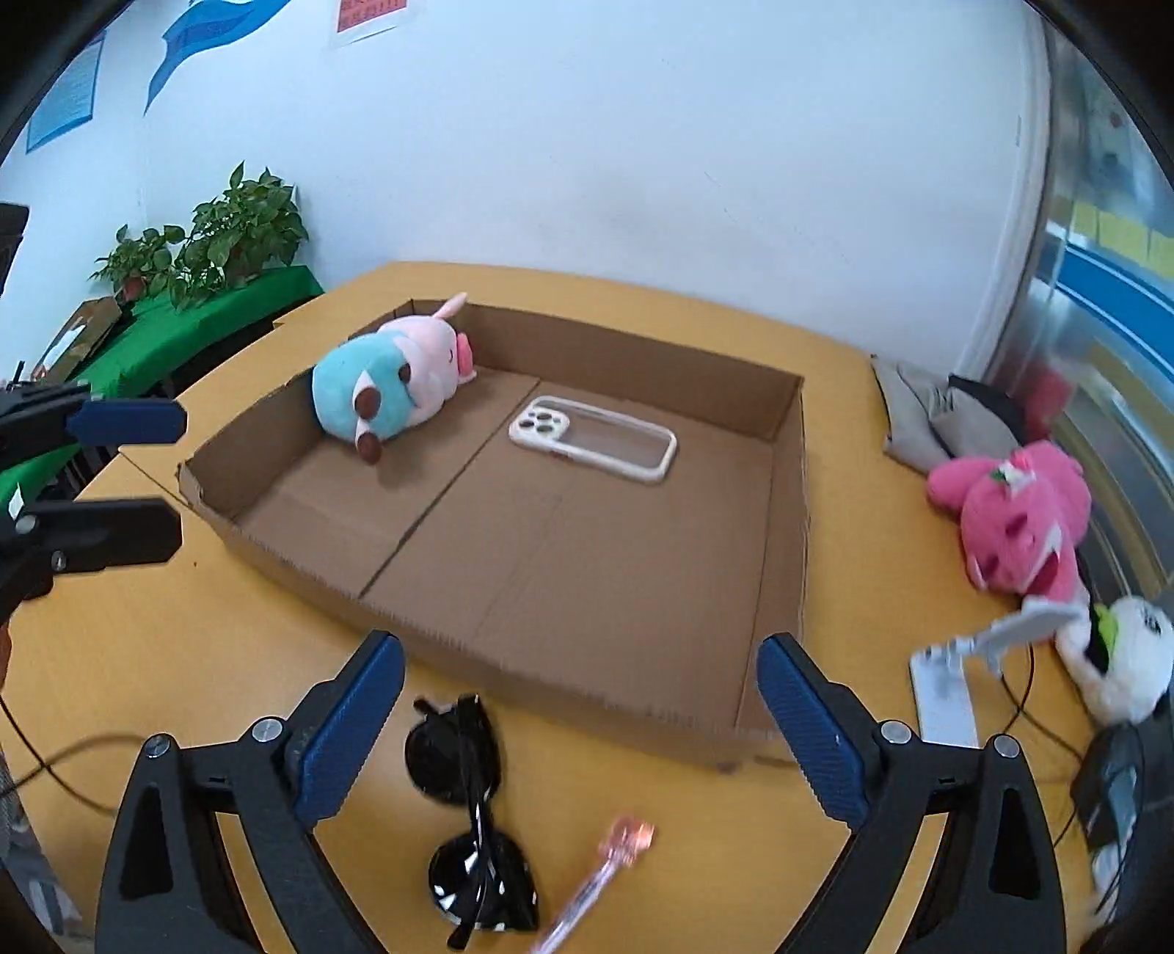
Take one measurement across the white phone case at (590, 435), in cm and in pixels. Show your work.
Physical size ≈ 15.0 cm
Edge pixels: (520, 414), (672, 460)
Size in the image = √((672 − 520)² + (460 − 414)²) = 159 px
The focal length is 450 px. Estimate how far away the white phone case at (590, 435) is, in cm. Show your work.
Distance = focal length × physical size / size in the image = 450 × 15.0 / 159 = 42.5 cm
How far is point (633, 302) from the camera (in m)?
0.737
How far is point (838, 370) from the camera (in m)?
0.633
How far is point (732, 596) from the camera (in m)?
0.307
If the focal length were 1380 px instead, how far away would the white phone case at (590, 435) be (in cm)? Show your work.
Distance = focal length × physical size / size in the image = 1380 × 15.0 / 159 = 130.2 cm
